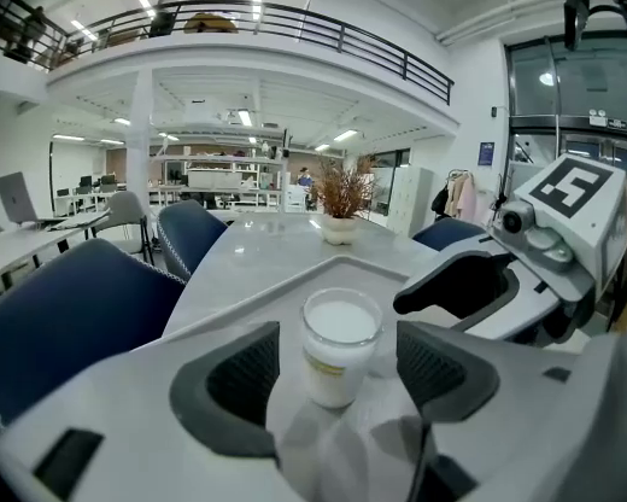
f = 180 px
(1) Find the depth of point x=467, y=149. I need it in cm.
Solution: 243.5 cm
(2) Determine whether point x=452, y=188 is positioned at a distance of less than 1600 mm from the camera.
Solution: nope
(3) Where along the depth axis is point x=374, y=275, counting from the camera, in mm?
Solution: 332 mm
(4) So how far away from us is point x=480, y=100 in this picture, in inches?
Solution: 73.6 in
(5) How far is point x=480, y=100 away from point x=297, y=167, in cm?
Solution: 493.0 cm
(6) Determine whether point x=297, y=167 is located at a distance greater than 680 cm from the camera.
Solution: nope
